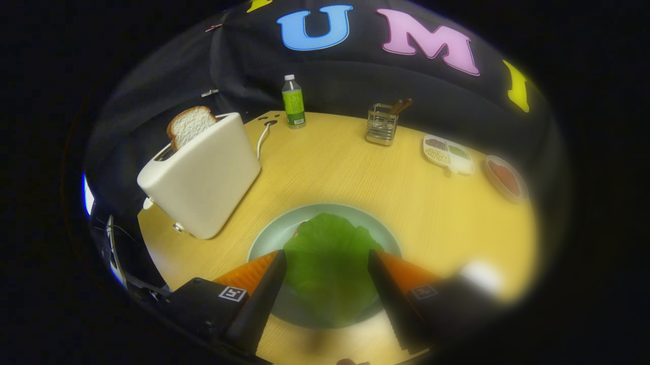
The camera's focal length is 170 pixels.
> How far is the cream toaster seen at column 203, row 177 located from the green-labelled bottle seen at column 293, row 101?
Around 38.7 centimeters, point to point.
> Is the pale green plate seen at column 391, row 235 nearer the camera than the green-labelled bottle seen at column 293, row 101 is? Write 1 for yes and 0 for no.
1
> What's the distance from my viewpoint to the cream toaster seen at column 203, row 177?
Roughly 18.5 centimeters from the viewpoint.
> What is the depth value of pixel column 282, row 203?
Pixel column 282, row 203 sits about 28.7 centimeters away.
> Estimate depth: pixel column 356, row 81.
47.4 centimeters from the camera.
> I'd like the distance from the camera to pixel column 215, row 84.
56.5 centimeters or so.
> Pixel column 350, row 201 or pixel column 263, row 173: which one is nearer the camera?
Pretty sure it's pixel column 350, row 201.
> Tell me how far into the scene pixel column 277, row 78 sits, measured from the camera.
It's 54.9 centimeters away.
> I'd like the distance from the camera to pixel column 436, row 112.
44.1 centimeters.
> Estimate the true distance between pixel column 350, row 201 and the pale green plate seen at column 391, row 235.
Around 10.8 centimeters.
